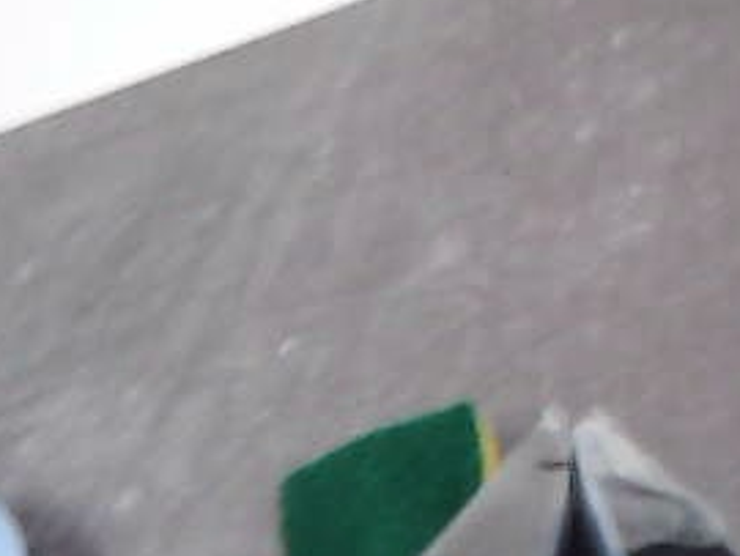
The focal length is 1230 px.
what depth is point (489, 190) at
=> Approximately 21.4 inches
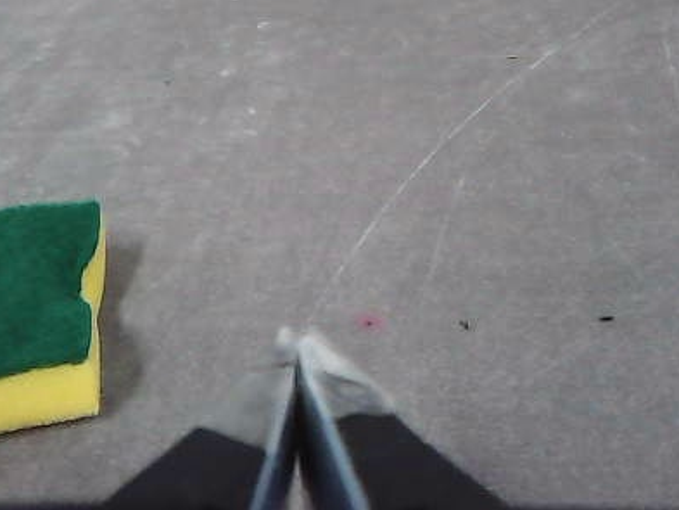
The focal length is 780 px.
what depth is point (220, 52) at
=> Approximately 21.3 inches
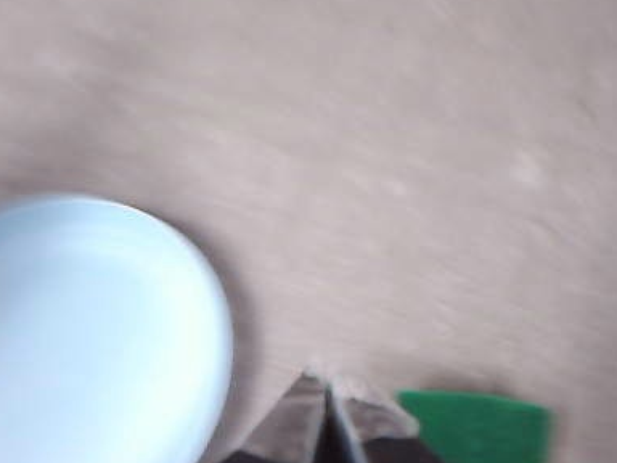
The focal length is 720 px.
what depth is point (61, 79) at
=> Approximately 19.4 inches
